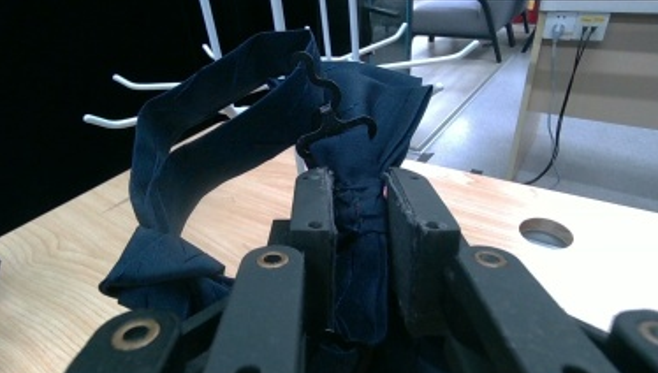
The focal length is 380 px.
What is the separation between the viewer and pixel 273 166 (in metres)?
0.546

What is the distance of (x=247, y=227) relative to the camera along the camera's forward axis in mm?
432

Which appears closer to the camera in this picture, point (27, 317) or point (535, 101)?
point (27, 317)

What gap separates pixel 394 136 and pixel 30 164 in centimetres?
93.1

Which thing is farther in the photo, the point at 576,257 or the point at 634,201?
the point at 634,201

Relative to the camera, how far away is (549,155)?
1694mm

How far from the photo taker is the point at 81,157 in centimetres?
88.4

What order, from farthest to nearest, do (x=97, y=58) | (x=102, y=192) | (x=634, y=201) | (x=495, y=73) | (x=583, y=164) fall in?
(x=495, y=73)
(x=583, y=164)
(x=634, y=201)
(x=97, y=58)
(x=102, y=192)

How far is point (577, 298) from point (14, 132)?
974mm

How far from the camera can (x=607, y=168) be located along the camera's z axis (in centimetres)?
159.6

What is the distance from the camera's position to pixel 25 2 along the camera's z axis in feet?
2.409

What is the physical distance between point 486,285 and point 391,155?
7.0cm

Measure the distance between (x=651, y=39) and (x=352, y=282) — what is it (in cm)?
144.8

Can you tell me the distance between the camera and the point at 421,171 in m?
0.502

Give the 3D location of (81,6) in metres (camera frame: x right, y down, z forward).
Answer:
(-0.540, -0.395, 0.823)

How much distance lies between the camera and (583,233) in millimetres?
385

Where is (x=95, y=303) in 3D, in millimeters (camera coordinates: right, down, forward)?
(-218, 109, 357)
